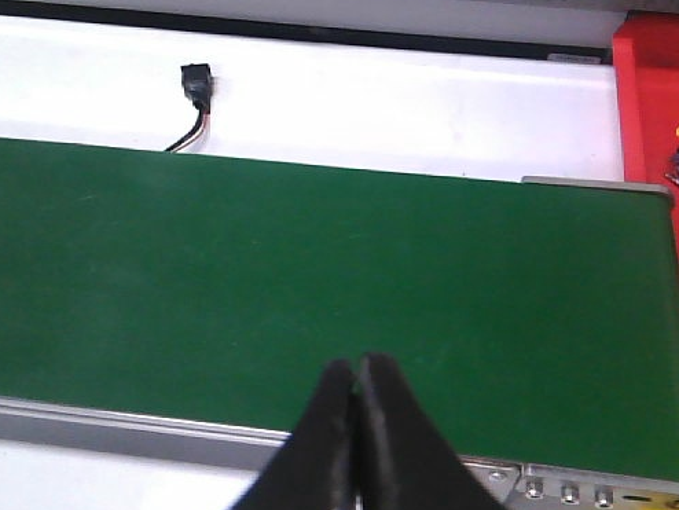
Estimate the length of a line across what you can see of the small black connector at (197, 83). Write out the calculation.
Actual size ≈ 3.3 cm
Edges: (197, 65), (197, 109)
Size in pixels = 109 - 65 = 44 px
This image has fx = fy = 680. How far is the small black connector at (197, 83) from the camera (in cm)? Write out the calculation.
Depth = focal length * actual size / size in pixels = 680 * 3.3 / 44 = 51.0 cm
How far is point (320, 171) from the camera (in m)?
0.37
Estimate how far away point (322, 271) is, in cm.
33.8
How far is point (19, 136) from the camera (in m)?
0.48
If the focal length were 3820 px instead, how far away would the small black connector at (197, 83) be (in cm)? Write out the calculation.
Depth = focal length * actual size / size in pixels = 3820 * 3.3 / 44 = 286.5 cm
